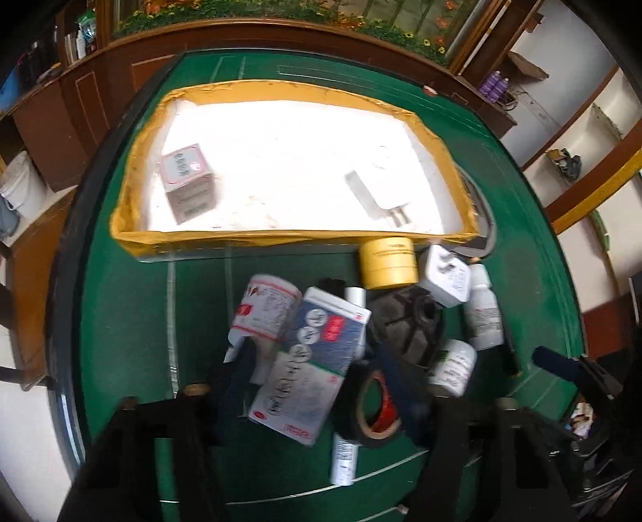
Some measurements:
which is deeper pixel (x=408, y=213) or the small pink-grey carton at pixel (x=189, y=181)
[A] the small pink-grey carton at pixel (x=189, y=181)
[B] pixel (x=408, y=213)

[B] pixel (x=408, y=213)

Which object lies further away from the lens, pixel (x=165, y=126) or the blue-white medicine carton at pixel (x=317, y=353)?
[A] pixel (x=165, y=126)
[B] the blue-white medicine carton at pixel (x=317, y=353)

[A] pixel (x=165, y=126)

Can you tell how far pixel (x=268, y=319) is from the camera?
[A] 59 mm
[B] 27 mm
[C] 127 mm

[C] 127 mm

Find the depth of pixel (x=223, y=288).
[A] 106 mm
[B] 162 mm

[B] 162 mm

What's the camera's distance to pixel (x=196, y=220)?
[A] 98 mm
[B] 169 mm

[B] 169 mm

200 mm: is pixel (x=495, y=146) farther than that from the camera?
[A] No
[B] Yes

[B] Yes

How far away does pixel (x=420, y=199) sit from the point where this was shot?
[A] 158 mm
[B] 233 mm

[B] 233 mm

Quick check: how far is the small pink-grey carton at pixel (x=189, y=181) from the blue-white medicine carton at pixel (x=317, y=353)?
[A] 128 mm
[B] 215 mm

[A] 128 mm

